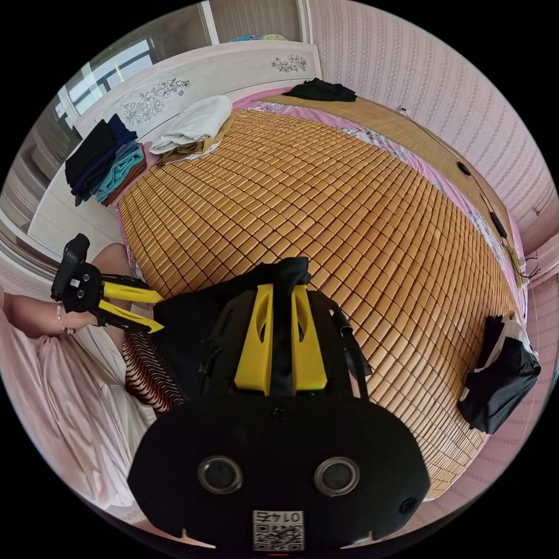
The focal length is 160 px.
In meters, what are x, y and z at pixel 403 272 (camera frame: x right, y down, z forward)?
(0.325, -0.032, 0.348)

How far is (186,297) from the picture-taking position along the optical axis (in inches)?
12.84

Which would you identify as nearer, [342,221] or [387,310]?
[387,310]

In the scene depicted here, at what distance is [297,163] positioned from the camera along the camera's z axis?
48.4 cm

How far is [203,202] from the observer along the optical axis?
1.472 feet

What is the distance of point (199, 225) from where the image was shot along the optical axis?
1.399 feet

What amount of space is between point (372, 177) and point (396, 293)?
0.42 meters

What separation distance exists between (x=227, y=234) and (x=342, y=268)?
0.30 metres

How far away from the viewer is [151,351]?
1.380 ft

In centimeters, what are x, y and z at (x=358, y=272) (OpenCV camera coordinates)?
(19.1, -3.0, 35.9)

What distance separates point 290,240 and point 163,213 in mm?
457

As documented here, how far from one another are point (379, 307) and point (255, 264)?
302 mm

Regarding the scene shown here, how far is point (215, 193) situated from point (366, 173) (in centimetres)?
52.7

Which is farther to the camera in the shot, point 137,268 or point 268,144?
point 268,144

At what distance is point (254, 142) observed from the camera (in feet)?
1.78

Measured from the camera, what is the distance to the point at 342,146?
1.707ft

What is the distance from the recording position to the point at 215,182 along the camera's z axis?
477 millimetres

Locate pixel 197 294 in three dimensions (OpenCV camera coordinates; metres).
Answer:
(-0.176, 0.021, 0.332)

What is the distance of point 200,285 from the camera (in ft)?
1.22

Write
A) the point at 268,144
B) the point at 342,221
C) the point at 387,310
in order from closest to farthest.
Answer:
the point at 387,310
the point at 342,221
the point at 268,144

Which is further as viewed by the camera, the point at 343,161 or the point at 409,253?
the point at 343,161

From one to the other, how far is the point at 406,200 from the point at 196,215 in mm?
692

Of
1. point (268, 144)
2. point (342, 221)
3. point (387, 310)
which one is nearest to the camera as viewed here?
point (387, 310)
